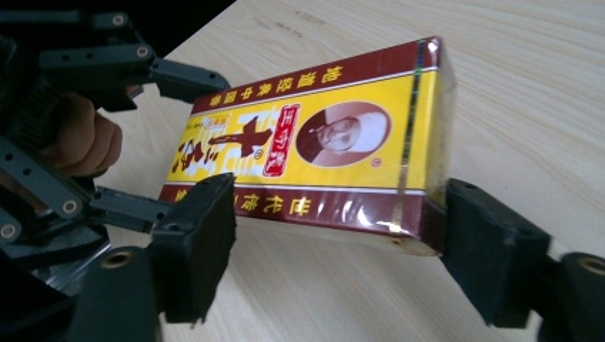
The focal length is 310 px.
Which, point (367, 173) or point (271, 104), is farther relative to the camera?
point (271, 104)

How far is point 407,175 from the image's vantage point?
8.5cm

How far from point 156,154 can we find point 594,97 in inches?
13.69

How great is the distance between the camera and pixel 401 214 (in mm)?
84

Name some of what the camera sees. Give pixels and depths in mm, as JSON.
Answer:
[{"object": "box", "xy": [314, 150], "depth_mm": 106}]

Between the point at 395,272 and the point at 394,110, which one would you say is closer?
the point at 394,110

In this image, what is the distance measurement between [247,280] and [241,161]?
4.47 inches

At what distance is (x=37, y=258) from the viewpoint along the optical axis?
1.022 m

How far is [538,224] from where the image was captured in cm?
16.4

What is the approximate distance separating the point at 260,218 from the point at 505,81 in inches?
8.30

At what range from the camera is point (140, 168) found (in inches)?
12.16

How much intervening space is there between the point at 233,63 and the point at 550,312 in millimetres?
345

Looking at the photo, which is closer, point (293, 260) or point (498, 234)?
point (498, 234)

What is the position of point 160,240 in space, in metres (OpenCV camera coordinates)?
(-0.031, 0.015, 0.067)

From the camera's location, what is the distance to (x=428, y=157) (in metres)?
0.085

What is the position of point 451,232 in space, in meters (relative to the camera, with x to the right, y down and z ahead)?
(0.042, 0.017, 0.086)

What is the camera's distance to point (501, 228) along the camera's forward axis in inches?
2.65

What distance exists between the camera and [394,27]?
28.1 cm
